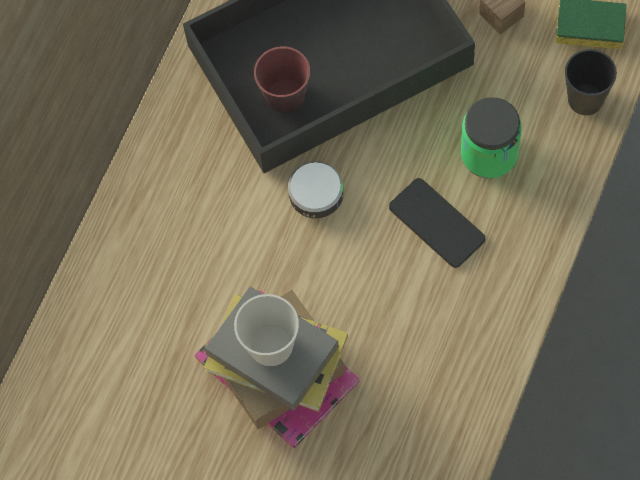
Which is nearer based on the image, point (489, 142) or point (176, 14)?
point (489, 142)

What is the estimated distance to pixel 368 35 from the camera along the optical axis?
305.2cm

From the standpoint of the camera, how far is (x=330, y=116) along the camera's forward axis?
2922 millimetres

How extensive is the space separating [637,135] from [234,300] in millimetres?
1204

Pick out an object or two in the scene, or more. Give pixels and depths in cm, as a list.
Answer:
- cup [282,78]: 302.3 cm

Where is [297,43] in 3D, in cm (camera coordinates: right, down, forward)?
(-3.6, -31.5, 305.3)

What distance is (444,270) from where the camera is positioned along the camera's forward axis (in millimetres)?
2899

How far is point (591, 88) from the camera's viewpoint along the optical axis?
9.834ft

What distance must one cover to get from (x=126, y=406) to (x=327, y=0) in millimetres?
743

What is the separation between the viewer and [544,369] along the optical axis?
3.539 m

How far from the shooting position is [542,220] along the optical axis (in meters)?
2.922

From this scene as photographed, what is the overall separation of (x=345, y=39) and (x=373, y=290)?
16.97 inches

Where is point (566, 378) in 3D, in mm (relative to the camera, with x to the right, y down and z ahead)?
(458, 257, 3531)

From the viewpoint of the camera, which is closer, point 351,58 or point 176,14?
point 351,58

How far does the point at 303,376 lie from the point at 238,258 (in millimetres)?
276

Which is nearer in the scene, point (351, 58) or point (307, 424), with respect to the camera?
point (307, 424)

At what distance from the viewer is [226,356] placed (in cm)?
274.5

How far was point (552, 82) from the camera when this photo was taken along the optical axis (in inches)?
118.46
